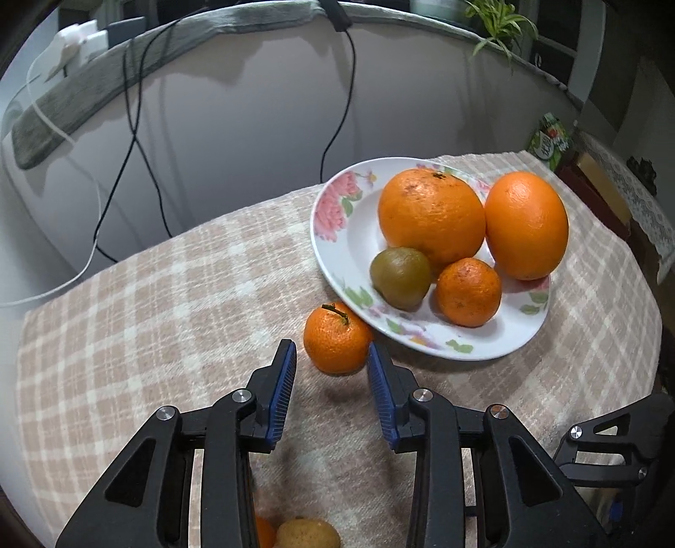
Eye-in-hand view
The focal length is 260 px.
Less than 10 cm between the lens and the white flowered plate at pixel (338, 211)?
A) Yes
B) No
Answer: B
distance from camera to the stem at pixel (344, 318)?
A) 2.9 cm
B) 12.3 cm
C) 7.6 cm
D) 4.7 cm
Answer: B
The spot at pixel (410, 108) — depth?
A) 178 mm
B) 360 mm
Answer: B
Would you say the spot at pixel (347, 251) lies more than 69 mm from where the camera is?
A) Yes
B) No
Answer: A
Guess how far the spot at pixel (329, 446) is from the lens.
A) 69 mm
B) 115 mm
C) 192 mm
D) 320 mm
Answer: B
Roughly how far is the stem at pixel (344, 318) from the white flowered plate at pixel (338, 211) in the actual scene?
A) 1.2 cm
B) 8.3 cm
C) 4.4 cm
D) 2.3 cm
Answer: B
